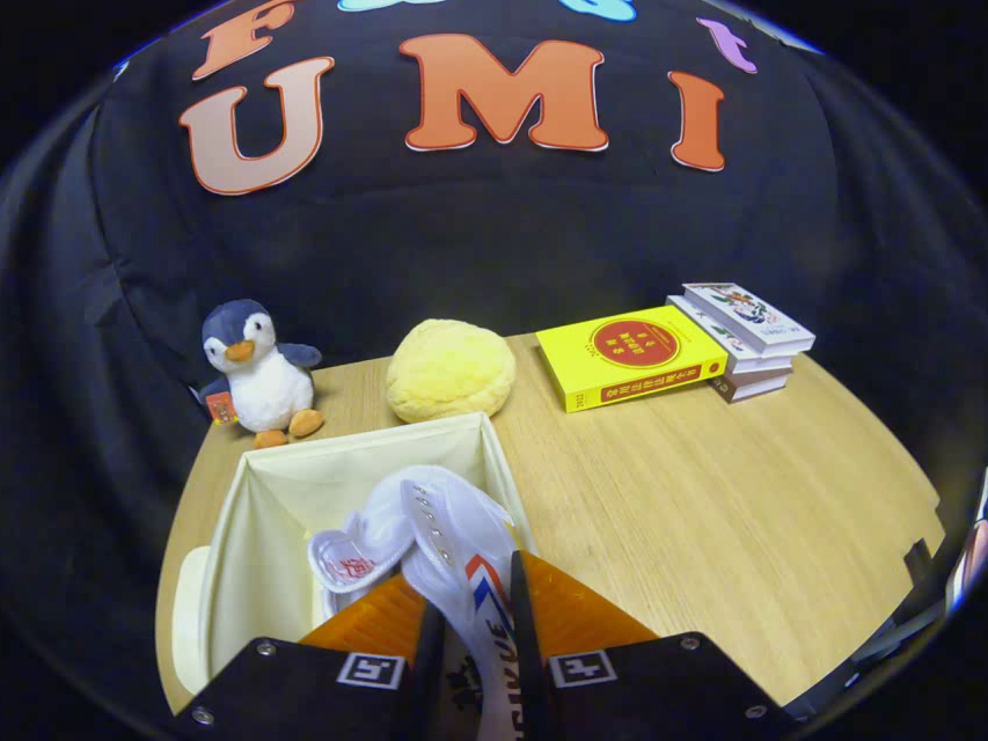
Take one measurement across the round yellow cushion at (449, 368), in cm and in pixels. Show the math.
Physical span ~ 15.7 cm
Endpoints: (387, 374), (515, 362)
Span in pixels = sqrt((515 - 387)**2 + (374 - 362)**2) = 129 px
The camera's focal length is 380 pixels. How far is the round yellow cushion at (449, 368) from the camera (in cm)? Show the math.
Depth = focal length * physical span / span in pixels = 380 * 15.7 / 129 = 46.2 cm
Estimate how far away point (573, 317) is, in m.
0.73
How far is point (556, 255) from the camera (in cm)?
64.5
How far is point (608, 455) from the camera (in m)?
0.44
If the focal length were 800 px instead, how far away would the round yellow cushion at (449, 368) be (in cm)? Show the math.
Depth = focal length * physical span / span in pixels = 800 * 15.7 / 129 = 97.4 cm
